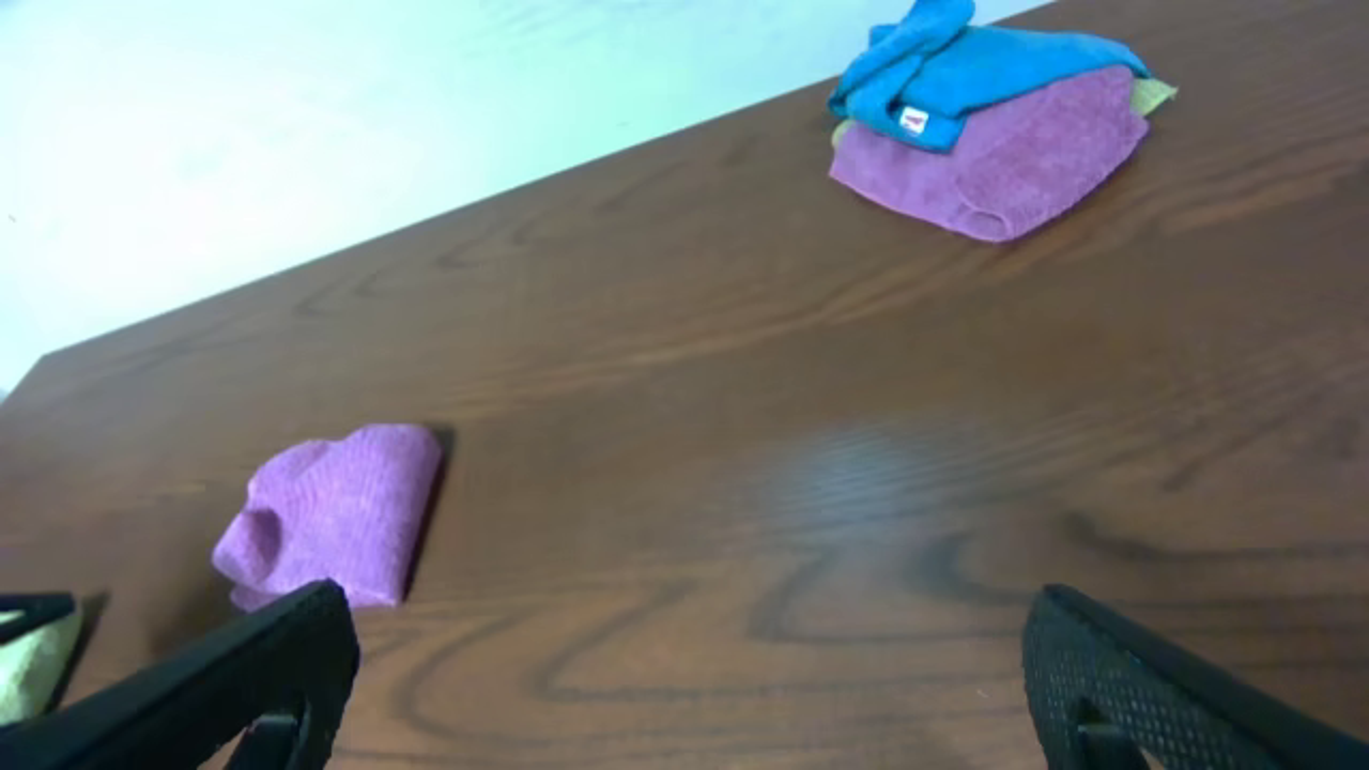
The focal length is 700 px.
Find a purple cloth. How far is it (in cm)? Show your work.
Pixel: (326, 525)
Opposite edges: (234, 520), (422, 513)
Size in pixels = √((422 - 234)² + (520 - 513)²) = 188 px
True size ≈ 14.6 cm
Distance from the camera = focal length × true size / size in pixels = 700 × 14.6 / 188 = 54.4 cm
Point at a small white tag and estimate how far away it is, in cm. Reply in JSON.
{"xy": [910, 118], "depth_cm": 55.4}
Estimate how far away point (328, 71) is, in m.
0.730
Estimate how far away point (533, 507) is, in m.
0.497
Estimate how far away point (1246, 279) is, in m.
0.411
